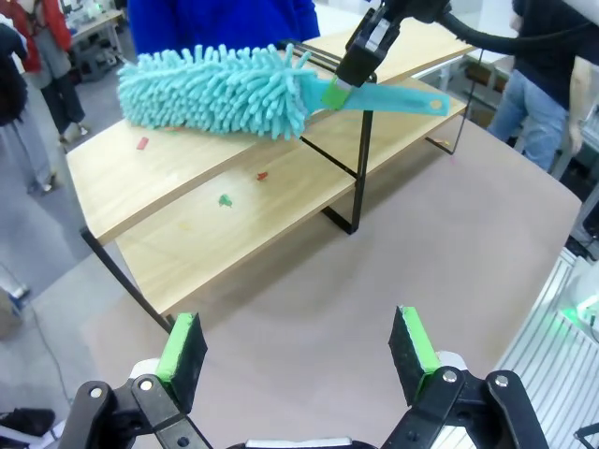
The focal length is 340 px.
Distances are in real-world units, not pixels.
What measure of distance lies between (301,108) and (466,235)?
0.535 meters

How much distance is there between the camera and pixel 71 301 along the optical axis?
1.489 m

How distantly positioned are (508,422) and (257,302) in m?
0.579

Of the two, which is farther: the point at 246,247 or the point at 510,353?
the point at 510,353

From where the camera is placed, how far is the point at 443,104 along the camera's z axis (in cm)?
31.3

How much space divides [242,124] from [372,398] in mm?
461

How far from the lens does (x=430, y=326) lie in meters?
0.578

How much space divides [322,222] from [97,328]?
534 mm

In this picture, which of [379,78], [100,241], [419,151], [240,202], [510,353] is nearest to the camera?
[100,241]

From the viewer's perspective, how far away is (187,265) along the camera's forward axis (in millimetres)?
496

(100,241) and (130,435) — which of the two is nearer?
(130,435)

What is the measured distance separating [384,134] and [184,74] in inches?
17.18

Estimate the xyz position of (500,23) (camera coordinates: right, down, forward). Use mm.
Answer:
(1233, -1263, 1546)

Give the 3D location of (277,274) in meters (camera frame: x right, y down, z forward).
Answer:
(-0.043, 0.088, 0.661)

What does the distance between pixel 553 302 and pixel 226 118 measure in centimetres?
89.5

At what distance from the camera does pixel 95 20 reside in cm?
240.2

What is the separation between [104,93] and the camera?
278.5 cm

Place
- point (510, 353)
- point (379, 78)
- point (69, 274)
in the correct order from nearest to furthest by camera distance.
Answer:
point (379, 78) → point (510, 353) → point (69, 274)

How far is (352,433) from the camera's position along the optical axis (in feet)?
1.554

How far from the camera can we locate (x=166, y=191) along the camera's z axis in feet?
1.107

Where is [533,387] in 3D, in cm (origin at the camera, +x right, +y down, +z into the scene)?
(54.3, 36.8, 59.4)

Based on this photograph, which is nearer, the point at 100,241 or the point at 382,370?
the point at 100,241

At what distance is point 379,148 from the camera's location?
0.635 m
